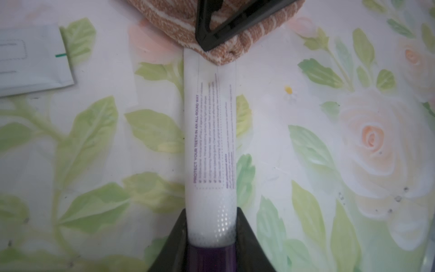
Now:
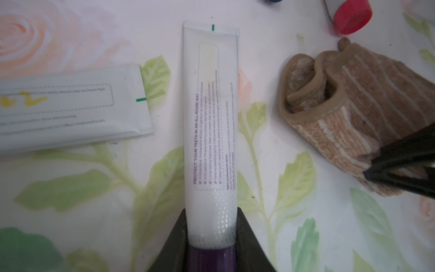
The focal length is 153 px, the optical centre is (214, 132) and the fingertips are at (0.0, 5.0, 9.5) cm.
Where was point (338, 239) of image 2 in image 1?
[275, 171]
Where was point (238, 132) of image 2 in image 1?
[169, 82]
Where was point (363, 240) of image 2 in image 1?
[302, 170]
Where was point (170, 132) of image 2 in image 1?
[96, 85]
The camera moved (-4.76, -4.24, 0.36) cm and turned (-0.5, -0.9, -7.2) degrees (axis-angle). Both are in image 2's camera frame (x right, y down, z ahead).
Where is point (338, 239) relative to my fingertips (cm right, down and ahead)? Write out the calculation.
In image 1: (275, 171)
Lens distortion: small
With the camera's turn undone = (275, 171) rotated by (0.5, 0.9, 7.2) degrees = (272, 177)
Shift in x = 272 - 338 = -66 px
Pixels from centre = 272 - 214 = 58 px
Depth = (focal length · move right - pixels from centre · move ahead) / shift = (153 · (-4.76) - 58 · 0.36) / (-66) = (-728.28 - 20.88) / (-66) = -749.16 / (-66) = 11.4 cm
Right of the camera ≈ 9.3 cm
Down from the camera ≈ 7.6 cm
Offset = (right, down, depth) - fingertips = (9.3, 7.6, 11.4) - (0.0, 5.0, 9.5) = (9.3, 2.6, 1.9) cm
Would closing now pinch that exact spot? no
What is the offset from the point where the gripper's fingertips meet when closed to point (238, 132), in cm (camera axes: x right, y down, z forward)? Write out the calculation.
In image 1: (169, 82)
Lens distortion: small
With the camera's turn undone = (169, 82) rotated by (0.5, 0.9, 7.2) degrees = (178, 76)
Shift in x = 178 - 238 = -60 px
Pixels from centre = 178 - 214 = -36 px
Depth = (focal length · move right - pixels from centre · move ahead) / shift = (153 · (-4.76) - (-36) · 0.36) / (-60) = (-728.28 - (-12.96)) / (-60) = -715.32 / (-60) = 11.9 cm
Right of the camera = (x - centre x) · depth / focal length = (238 - 214) · 11.9 / 153 = 1.9 cm
Down from the camera = (y - centre y) · depth / focal length = (132 - 132) · 11.9 / 153 = 0.0 cm
Offset = (right, down, depth) - fingertips = (1.9, 0.0, 11.9) - (0.0, 5.0, 9.5) = (1.9, -5.0, 2.4) cm
Would closing now pinch that exact spot? no
